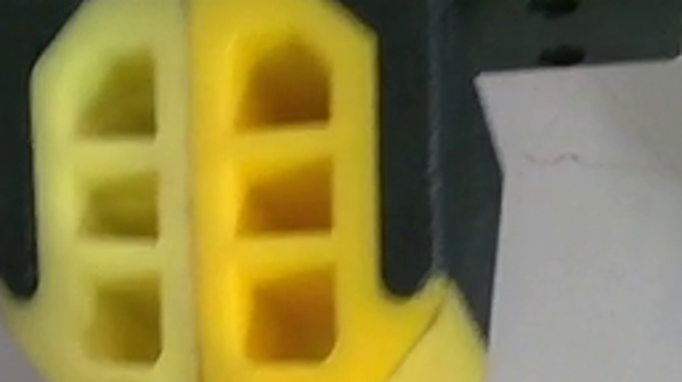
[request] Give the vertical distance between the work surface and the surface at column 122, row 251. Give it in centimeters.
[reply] 23.2 cm
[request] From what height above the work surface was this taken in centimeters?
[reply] 30.2 cm
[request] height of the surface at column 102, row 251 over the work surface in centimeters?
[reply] 23.2 cm
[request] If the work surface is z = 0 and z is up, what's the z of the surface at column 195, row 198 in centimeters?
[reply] 23.8 cm
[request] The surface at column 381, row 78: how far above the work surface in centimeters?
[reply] 24.7 cm
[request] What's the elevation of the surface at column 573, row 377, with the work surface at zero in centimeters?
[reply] 0.0 cm
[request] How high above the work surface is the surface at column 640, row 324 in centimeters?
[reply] 0.0 cm
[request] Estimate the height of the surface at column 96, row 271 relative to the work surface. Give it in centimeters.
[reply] 23.0 cm
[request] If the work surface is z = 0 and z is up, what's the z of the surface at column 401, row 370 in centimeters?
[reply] 22.5 cm
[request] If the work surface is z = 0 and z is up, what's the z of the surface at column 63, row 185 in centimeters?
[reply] 23.7 cm
